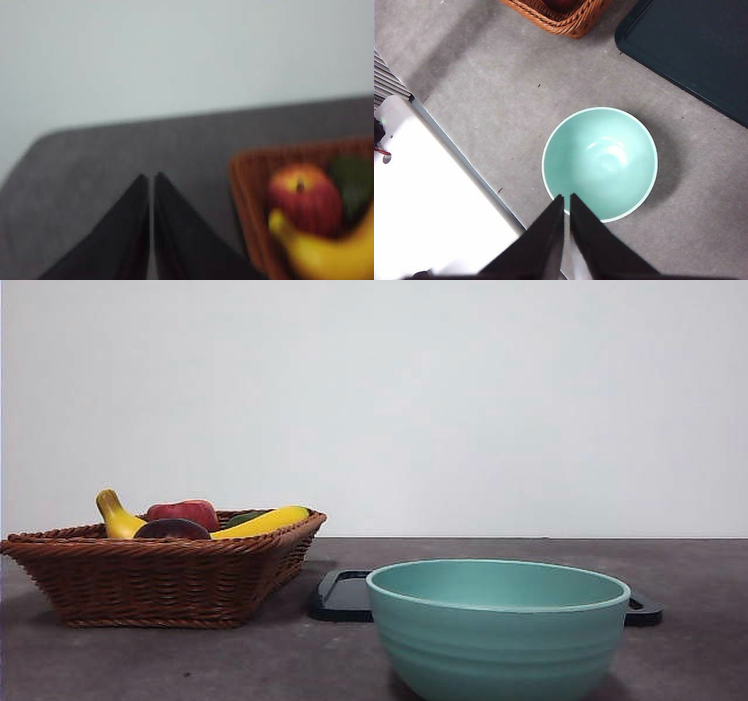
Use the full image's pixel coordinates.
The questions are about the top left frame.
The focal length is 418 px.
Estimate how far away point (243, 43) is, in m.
0.72
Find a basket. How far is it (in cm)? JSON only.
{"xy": [245, 204], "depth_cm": 39.8}
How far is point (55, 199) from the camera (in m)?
0.57
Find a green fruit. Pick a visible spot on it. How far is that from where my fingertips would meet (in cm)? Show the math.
Where the fingertips would meet: at (155, 186), depth ≈ 12.3 cm
Green fruit: at (355, 182), depth ≈ 40.8 cm
Forward = object depth − fingertip depth = 40.8 − 12.3 = 28.5 cm
Right of the fingertips ≈ 19.6 cm
Down from the fingertips ≈ 6.4 cm
Straight-line distance = √(forward² + right² + down²) = √(28.5² + 19.6² + 6.4²) = 35.2 cm
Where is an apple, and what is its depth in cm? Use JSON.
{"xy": [304, 197], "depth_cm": 37.6}
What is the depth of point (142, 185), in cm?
11.4
